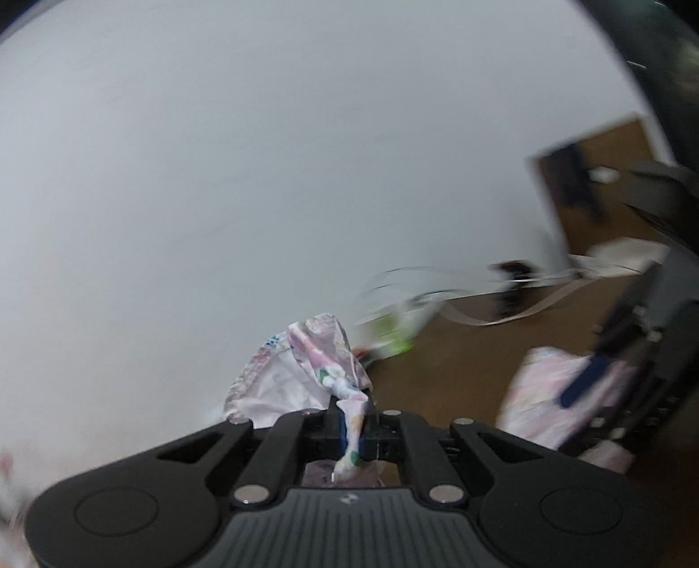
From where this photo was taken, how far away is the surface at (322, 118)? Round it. Around 81 cm
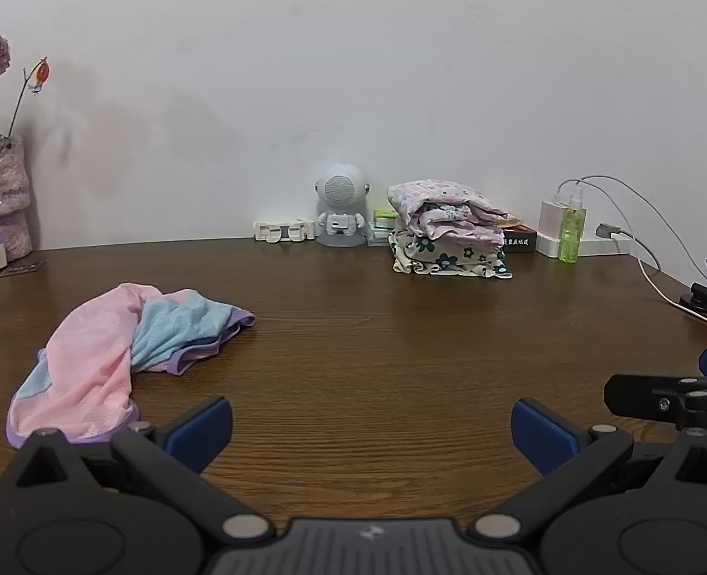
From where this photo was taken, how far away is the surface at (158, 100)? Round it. Around 66 cm
